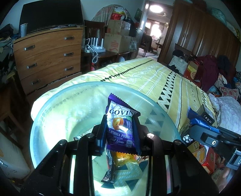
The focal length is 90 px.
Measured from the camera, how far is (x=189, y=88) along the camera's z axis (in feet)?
2.606

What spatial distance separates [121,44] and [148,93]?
3.982 ft

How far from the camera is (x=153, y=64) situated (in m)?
0.984

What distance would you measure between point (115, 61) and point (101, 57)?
371mm

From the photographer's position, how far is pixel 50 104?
0.545 ft

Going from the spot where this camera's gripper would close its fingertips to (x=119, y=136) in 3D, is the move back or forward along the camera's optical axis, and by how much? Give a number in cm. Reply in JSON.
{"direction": "back", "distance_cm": 3.8}

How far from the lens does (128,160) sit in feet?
0.671

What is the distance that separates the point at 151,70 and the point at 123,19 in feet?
4.311

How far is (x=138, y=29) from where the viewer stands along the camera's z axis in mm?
1666

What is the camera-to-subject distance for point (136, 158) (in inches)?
8.12

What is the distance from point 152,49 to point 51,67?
4.351m

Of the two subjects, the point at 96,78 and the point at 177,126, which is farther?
the point at 96,78

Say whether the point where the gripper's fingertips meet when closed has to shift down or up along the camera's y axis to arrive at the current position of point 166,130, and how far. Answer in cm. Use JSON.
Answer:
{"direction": "down", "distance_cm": 6.7}

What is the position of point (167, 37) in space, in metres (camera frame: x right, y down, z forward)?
(1.057, -1.294, 1.542)

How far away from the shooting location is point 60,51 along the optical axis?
2.383 ft

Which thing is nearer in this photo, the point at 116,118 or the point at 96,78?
the point at 116,118

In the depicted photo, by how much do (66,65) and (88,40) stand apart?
553mm

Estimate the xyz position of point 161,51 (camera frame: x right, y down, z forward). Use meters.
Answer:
(0.966, -1.009, 1.788)

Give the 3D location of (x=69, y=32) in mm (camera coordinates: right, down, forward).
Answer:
(-500, -644, 671)

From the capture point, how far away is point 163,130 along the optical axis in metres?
0.251

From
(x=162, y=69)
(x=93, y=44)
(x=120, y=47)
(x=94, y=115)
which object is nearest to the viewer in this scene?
(x=94, y=115)

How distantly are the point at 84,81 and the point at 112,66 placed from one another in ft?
0.966

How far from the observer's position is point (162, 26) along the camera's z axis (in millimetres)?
3229

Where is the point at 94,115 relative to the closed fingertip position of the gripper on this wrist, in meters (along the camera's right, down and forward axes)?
(-0.089, 0.038, 0.194)

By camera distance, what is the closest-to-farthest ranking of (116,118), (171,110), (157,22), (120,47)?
1. (116,118)
2. (171,110)
3. (120,47)
4. (157,22)

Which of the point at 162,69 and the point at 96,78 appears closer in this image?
the point at 96,78

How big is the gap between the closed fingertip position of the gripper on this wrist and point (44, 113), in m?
0.161
